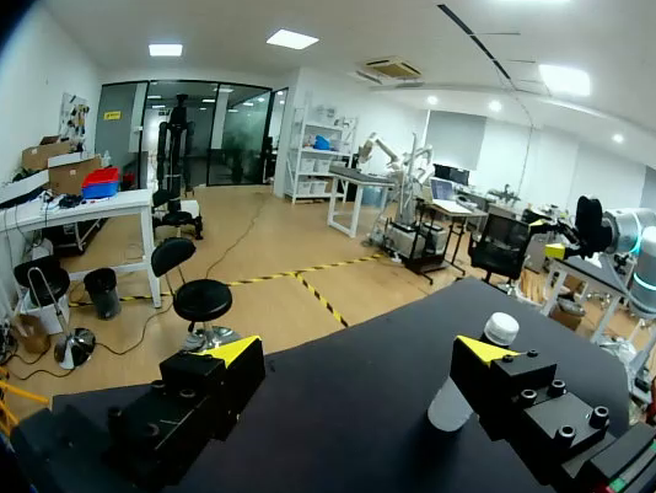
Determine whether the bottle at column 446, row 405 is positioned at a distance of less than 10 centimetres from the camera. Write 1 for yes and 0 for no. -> 0
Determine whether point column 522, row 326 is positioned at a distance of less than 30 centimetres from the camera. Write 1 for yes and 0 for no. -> 0
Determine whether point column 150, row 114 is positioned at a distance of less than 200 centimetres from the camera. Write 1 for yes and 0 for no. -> 0
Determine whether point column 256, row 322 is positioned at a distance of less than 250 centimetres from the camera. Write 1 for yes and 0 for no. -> 1
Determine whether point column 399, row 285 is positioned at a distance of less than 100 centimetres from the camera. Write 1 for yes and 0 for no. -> 0
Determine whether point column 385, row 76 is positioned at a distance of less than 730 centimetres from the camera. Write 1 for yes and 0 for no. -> 1
